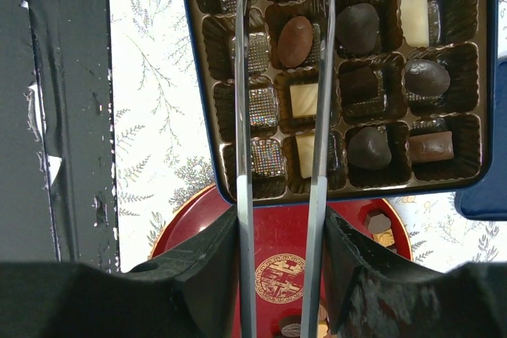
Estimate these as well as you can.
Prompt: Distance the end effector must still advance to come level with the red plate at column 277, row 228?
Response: 3.5 in

